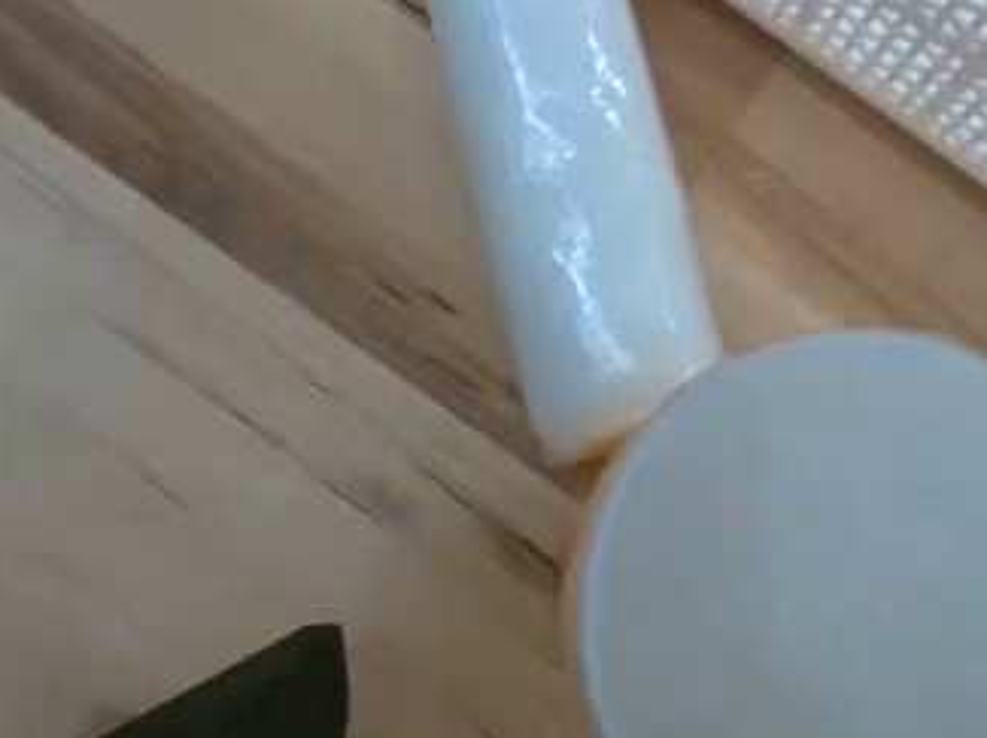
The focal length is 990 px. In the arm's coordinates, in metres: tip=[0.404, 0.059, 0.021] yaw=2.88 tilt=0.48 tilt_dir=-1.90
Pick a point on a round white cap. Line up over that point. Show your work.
Round white cap: pixel (867, 630)
Going straight down, the gripper lands at: (689, 664)
Error right in the picture ≈ 0.008 m
Error up in the picture ≈ 0.004 m
Picture right, in the arm's axes = (cos(yaw), sin(yaw)) = (cos(2.88), sin(2.88)) = (-0.966, 0.259)
Picture up, in the arm's axes = (-sin(yaw), cos(yaw)) = (-0.259, -0.966)
Move = error right * picture right + error up * picture up = 0.008 * (-0.966, 0.259) + 0.004 * (-0.259, -0.966) = (-0.009, -0.002) m
Target = tip + move = (0.404, 0.059) + (-0.009, -0.002) = (0.395, 0.057) m
Length of the move = sqrt((-0.009)^2 + (-0.002)^2) = 0.009 m
Lined up already (within 0.02 m)? 0.009 < 0.02, so yes
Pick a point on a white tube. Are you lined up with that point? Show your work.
White tube: pixel (551, 192)
Going straight down, the gripper lands at: (689, 664)
Error right in the picture ≈ -0.016 m
Error up in the picture ≈ 0.057 m
Picture right, in the arm's axes = (cos(yaw), sin(yaw)) = (cos(2.88), sin(2.88)) = (-0.966, 0.259)
Picture up, in the arm's axes = (-sin(yaw), cos(yaw)) = (-0.259, -0.966)
Move = error right * picture right + error up * picture up = -0.016 * (-0.966, 0.259) + 0.057 * (-0.259, -0.966) = (0.001, -0.059) m
Target = tip + move = (0.404, 0.059) + (0.001, -0.059) = (0.405, 0.000) m
Length of the move = sqrt(0.001^2 + (-0.059)^2) = 0.059 m
Lined up (within 0.02 m)? 0.059 >= 0.02, so no
